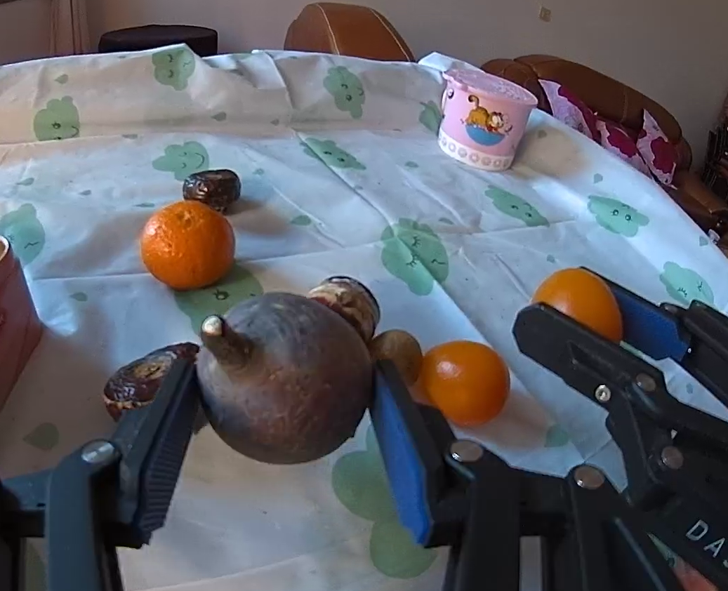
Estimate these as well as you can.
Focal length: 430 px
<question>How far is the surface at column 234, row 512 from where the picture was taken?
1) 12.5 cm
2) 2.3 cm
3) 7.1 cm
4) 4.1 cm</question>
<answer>1</answer>
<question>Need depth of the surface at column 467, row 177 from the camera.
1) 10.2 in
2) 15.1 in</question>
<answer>2</answer>
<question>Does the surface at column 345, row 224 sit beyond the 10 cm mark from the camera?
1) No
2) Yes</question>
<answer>2</answer>
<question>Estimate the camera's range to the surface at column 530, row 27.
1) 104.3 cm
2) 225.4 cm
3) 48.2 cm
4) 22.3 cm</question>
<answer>2</answer>
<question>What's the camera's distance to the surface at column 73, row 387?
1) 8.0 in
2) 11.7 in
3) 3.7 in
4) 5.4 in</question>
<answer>4</answer>
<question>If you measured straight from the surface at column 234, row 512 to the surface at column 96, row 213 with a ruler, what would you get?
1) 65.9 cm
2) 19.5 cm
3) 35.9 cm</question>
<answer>2</answer>
